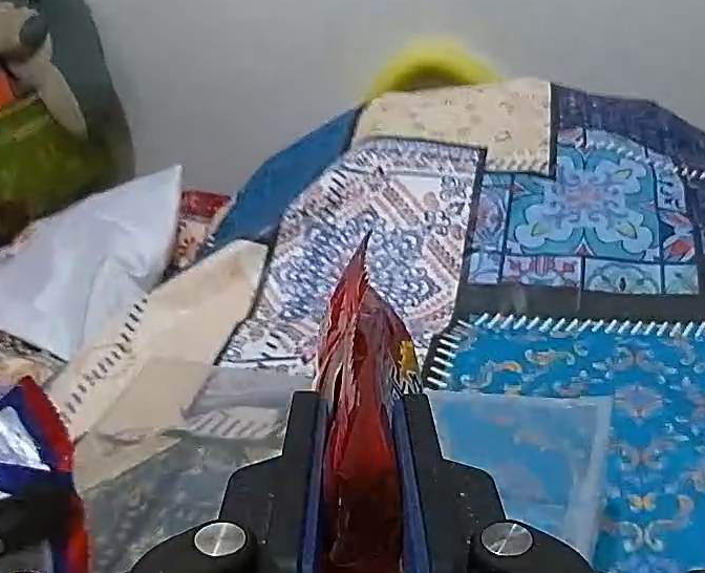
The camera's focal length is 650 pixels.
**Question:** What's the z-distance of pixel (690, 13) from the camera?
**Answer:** 112.0 centimetres.

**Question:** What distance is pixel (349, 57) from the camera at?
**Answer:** 143.8 centimetres.

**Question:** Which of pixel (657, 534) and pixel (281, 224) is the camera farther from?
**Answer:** Pixel (281, 224).

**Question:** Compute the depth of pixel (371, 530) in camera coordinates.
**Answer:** 10.6 centimetres.

